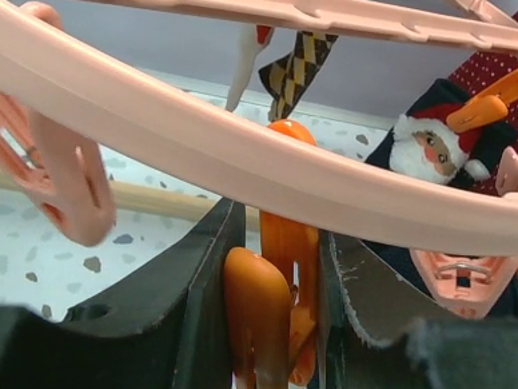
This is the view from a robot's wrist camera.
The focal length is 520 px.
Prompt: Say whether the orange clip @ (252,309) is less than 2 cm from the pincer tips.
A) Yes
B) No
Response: B

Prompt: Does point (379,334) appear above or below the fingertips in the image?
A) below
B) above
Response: A

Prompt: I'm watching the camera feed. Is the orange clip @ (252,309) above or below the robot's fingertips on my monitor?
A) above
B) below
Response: B

